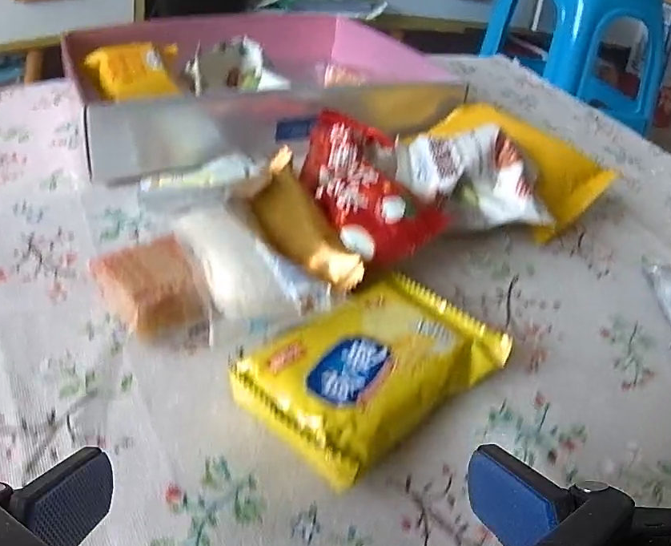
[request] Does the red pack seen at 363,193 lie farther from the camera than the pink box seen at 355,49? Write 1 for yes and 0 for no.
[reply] 0
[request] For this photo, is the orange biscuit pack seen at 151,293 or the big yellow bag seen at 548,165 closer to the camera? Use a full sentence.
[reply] For the orange biscuit pack seen at 151,293 versus the big yellow bag seen at 548,165, closer to the camera is the orange biscuit pack.
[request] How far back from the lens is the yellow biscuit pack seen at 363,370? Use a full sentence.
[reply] The yellow biscuit pack seen at 363,370 lies at roughly 19.6 centimeters from the camera.
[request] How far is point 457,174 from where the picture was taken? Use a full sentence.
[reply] The picture puts point 457,174 at a depth of 27.6 centimeters.
